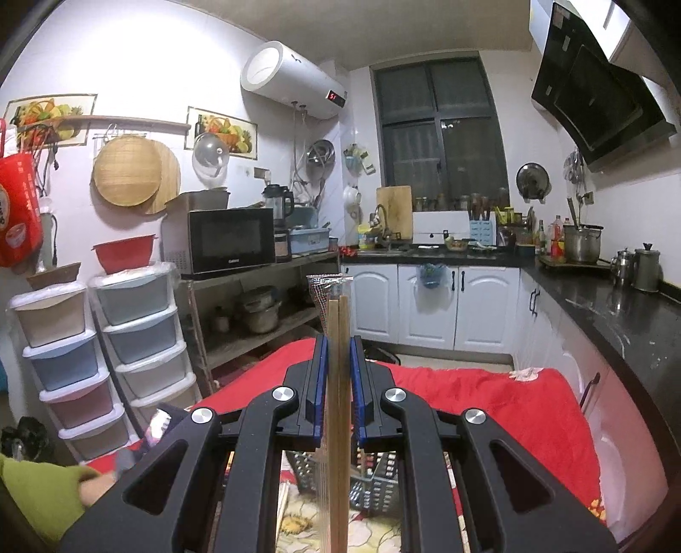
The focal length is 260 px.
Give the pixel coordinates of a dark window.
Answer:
(439, 136)

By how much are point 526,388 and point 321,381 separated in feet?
1.89

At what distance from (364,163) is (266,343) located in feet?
5.83

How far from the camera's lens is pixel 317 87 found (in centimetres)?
152.7

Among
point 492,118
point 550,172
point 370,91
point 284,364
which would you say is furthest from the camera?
point 370,91

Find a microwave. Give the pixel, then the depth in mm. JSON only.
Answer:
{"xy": [230, 240], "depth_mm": 1029}

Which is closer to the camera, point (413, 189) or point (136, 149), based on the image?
point (136, 149)

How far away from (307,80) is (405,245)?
153.2 centimetres

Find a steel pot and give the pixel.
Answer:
[583,243]

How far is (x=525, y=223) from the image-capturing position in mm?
1590

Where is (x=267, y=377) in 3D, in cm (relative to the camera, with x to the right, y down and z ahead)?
(-17.7, 24.8, 60.9)

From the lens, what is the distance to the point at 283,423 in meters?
0.07

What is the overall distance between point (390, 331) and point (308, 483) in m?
1.61

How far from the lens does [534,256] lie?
141.2 cm

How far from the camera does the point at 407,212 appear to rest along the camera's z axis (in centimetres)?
212.1

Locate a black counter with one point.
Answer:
(605, 302)

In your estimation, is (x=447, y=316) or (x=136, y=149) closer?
(x=136, y=149)

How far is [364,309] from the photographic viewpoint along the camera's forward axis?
188.7 centimetres

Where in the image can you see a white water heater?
(294, 79)

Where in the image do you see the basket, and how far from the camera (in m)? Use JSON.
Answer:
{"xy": [375, 485], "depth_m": 0.222}

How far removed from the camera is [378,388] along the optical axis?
0.09 meters

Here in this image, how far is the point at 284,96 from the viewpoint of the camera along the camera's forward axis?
1.50 m

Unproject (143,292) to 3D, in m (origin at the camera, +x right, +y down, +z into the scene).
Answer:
(-0.708, 0.049, 0.755)
